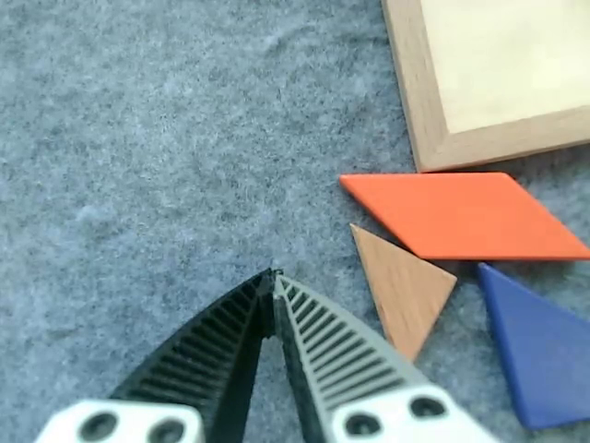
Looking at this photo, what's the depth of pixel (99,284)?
0.141 m
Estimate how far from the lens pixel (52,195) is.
0.145 m
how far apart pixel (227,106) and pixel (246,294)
0.064 m
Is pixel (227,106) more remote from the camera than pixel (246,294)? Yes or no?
Yes
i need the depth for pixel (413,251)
0.121 m
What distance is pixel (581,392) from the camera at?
0.112 m
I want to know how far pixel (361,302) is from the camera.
0.130 m
